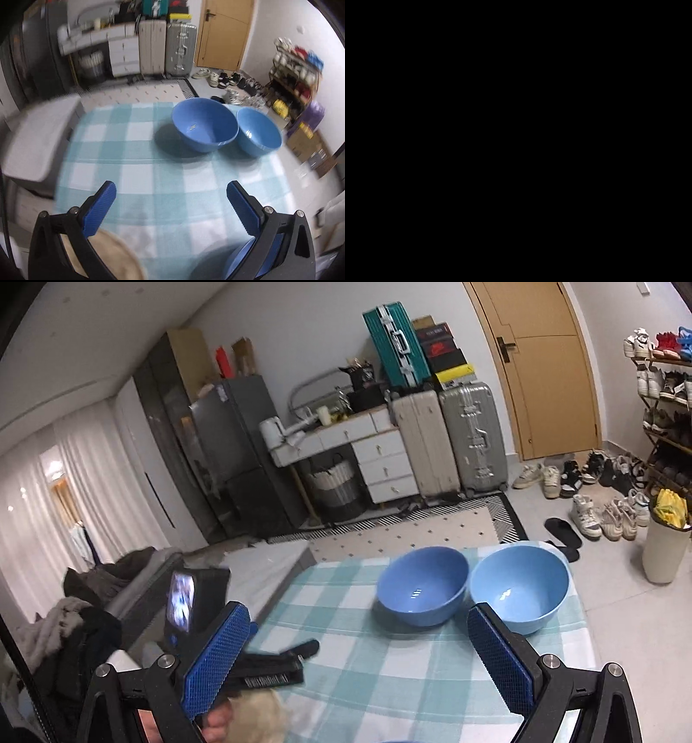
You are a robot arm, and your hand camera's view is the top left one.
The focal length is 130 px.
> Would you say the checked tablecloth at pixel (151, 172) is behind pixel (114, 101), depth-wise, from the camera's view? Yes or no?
No
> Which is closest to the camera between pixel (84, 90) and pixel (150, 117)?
Pixel (150, 117)
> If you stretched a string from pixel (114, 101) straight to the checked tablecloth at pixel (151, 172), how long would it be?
113.3 cm
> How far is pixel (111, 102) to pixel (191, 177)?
119.2 cm
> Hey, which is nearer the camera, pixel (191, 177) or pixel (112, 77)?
Pixel (191, 177)
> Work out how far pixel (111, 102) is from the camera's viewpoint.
117.7 cm
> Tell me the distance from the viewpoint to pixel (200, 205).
25.8 cm
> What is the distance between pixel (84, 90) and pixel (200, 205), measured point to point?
180.8 cm
